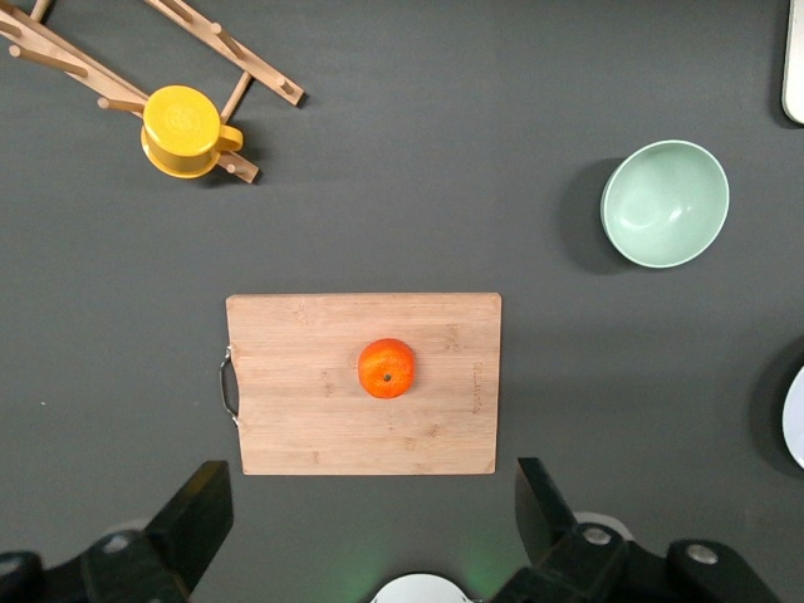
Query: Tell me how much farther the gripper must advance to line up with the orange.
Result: Approx. 375 millimetres.
